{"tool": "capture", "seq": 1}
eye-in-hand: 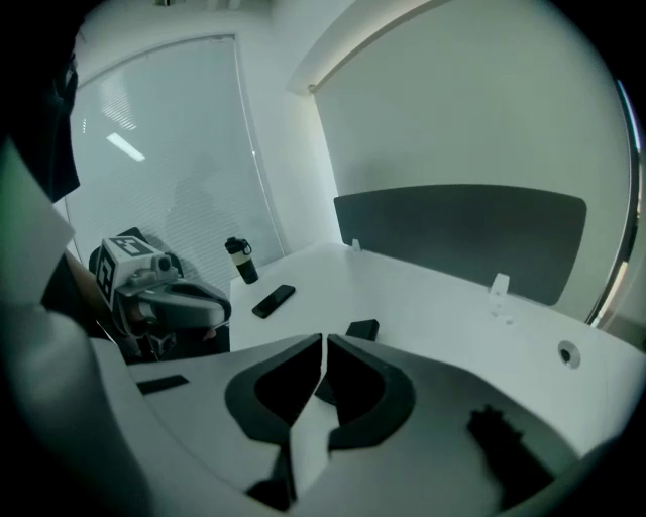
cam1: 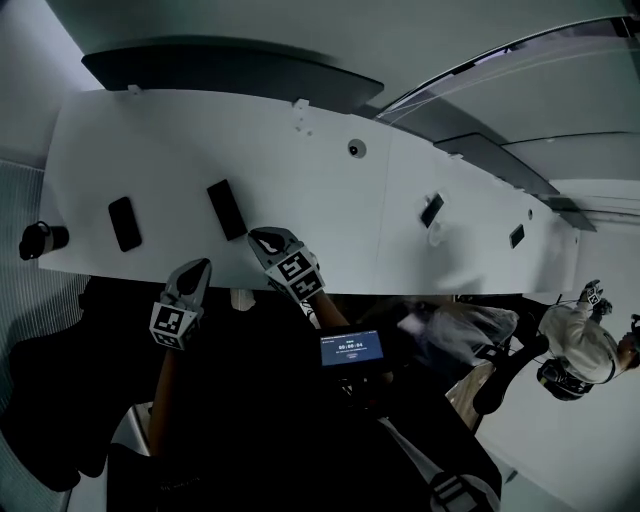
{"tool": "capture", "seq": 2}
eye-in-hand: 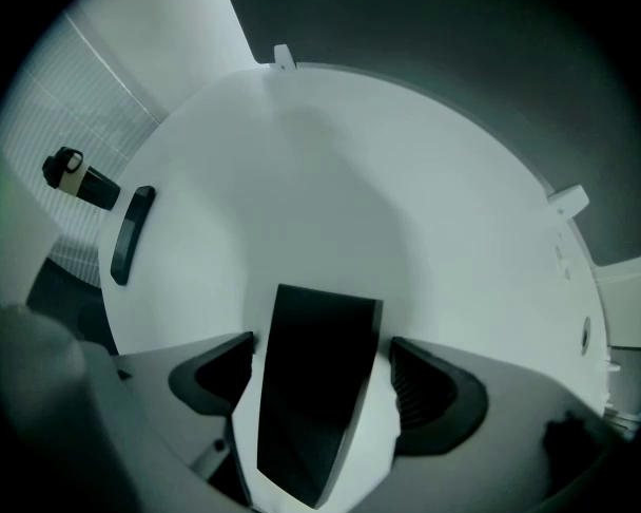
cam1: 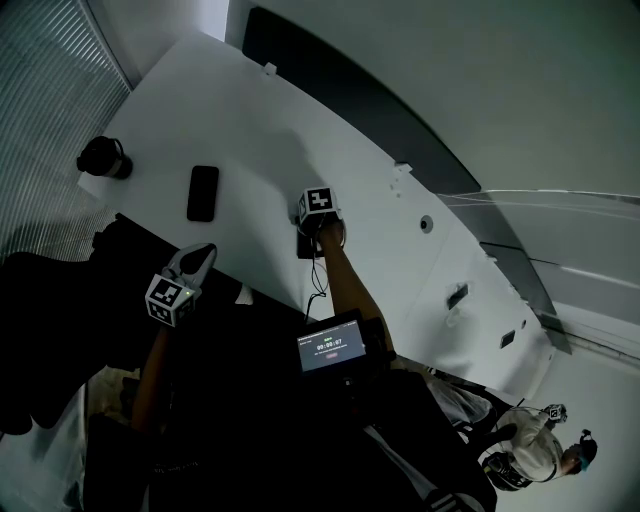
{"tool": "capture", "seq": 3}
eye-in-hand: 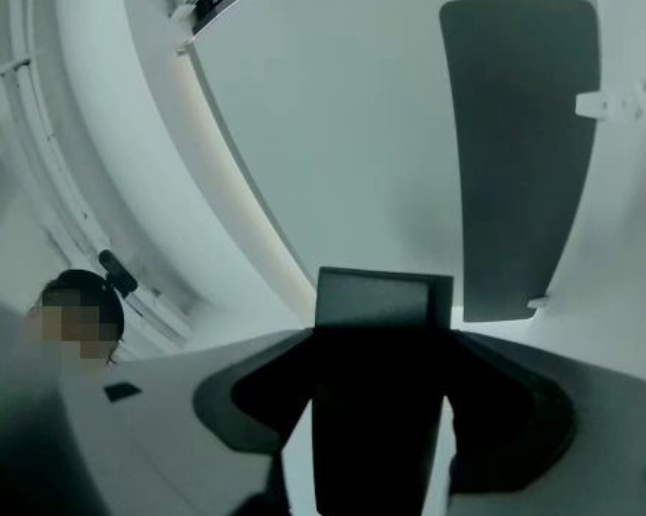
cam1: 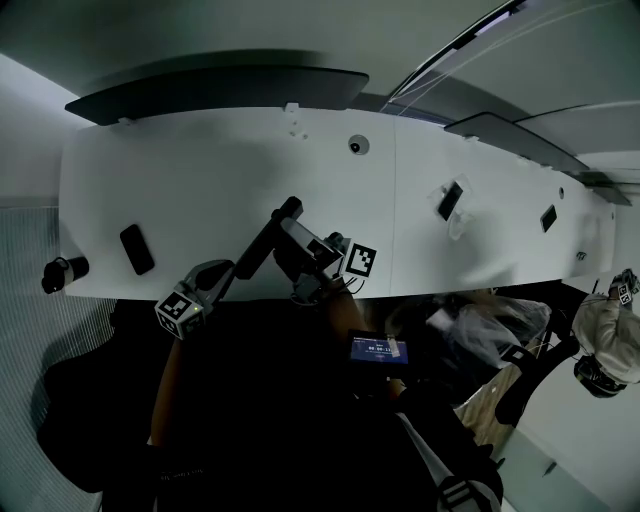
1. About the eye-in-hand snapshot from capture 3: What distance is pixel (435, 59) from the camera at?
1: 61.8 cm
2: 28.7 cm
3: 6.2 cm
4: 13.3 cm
2
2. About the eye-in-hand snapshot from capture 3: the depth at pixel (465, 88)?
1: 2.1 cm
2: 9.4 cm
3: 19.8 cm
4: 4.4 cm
3
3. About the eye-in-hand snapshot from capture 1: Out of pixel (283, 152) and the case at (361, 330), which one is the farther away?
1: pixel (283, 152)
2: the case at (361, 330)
1
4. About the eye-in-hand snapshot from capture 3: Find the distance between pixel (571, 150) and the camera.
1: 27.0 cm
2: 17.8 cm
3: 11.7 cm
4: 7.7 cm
2
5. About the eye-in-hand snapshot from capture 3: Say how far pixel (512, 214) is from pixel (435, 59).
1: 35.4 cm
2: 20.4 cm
1
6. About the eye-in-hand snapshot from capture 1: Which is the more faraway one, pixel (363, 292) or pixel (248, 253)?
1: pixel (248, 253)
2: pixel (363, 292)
1
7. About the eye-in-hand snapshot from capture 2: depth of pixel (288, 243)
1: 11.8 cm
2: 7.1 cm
1
